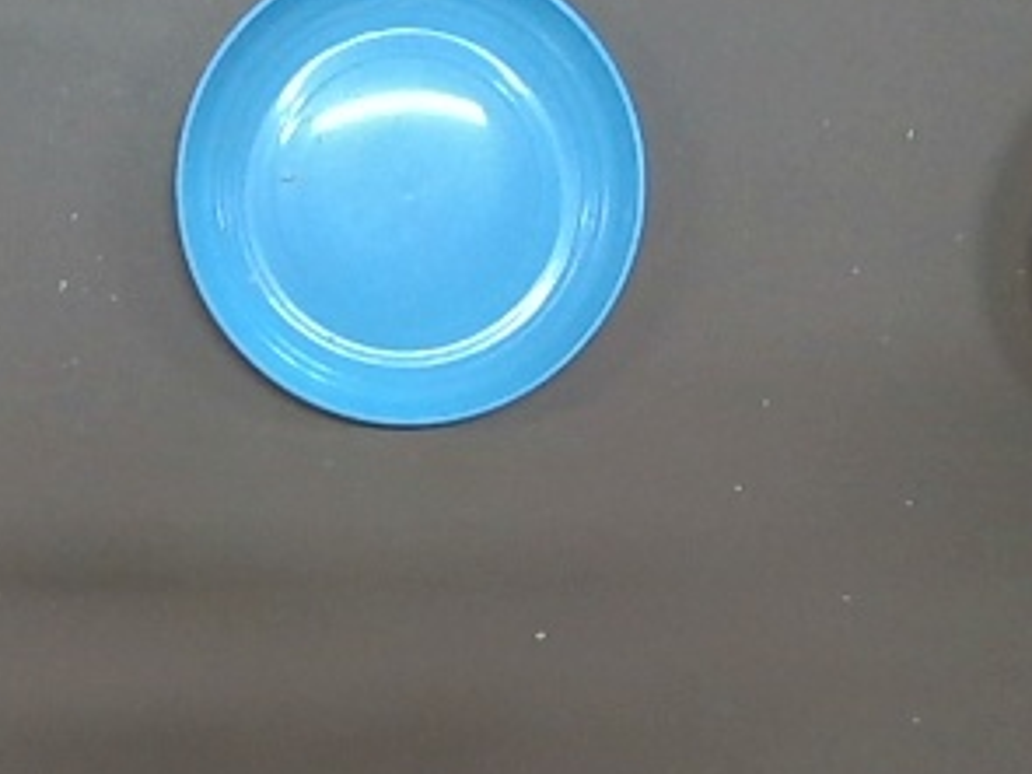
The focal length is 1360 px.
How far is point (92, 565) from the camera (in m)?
0.618
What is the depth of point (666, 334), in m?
0.614
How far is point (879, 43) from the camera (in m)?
0.594
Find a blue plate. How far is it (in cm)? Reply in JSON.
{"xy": [414, 138], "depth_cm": 58.4}
